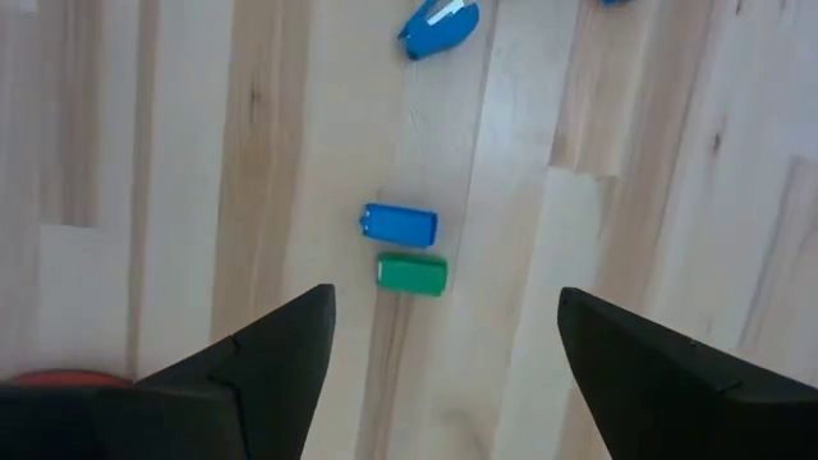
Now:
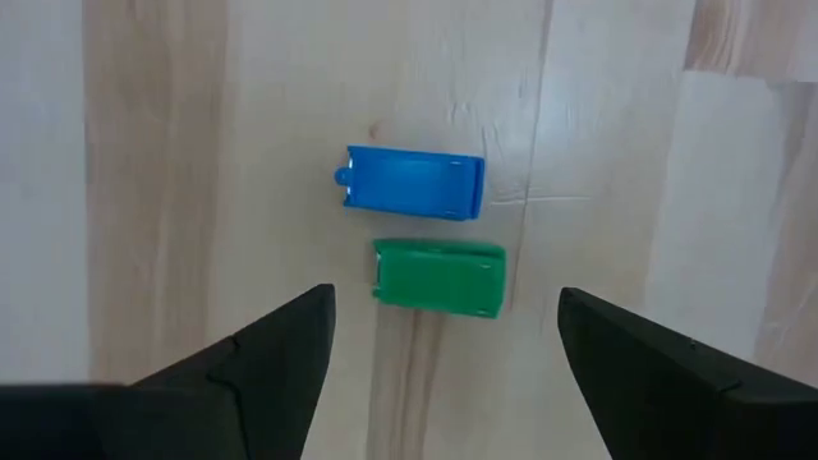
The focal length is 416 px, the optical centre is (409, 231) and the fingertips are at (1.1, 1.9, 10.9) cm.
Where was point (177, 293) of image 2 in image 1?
[262, 281]
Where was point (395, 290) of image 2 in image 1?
[388, 282]
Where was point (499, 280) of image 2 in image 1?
[443, 277]
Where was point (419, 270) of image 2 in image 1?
[402, 271]
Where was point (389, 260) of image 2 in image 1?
[386, 266]
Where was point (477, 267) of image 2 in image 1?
[432, 271]
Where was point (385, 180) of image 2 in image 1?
[386, 224]
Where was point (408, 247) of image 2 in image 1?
[396, 258]
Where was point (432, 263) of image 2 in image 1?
[409, 268]
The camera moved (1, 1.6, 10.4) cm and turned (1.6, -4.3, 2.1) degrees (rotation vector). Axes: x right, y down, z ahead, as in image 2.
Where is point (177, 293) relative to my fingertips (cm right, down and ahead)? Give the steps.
Match in image 1: (262, 281)
Lens distortion: small
Corrected for the turn = (262, 281) rotated by (-1.6, 4.3, -2.1) degrees = (298, 296)
Shift in x = 298 - 177 = 121 px
Pixels from centre = 298 - 409 = -111 px
Depth = (focal length * move right - pixels from centre * move ahead) / shift = (416 * 1 - (-111) * 10.4) / 121 = (416 - (-1154.4)) / 121 = 1570.4 / 121 = 13.0 cm
Right of the camera = (x - centre x) * depth / focal length = (177 - 409) * 13.0 / 416 = -7.2 cm
Down from the camera = (y - centre y) * depth / focal length = (293 - 231) * 13.0 / 416 = 1.9 cm
From the fingertips = (right, down, depth) - fingertips = (-7.2, 1.9, 13.0) - (1.1, 1.9, 10.9) = (-8.3, 0.0, 2.1) cm
Between the fingers? no
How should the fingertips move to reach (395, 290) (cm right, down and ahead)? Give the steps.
Match in image 1: (388, 282)
Lens distortion: small, but the point shifts too little to triangulate reliably
Depth by eye ≈ 11.6 cm
Right of the camera = (x - centre x) * depth / focal length = (395 - 409) * 11.6 / 416 = -0.4 cm
Down from the camera = (y - centre y) * depth / focal length = (290 - 231) * 11.6 / 416 = 1.6 cm
From the fingertips = (right, down, depth) - fingertips = (-0.4, 1.6, 11.6) - (1.1, 1.9, 10.9) = (-1.5, -0.3, 0.7) cm
Between the fingers? maybe
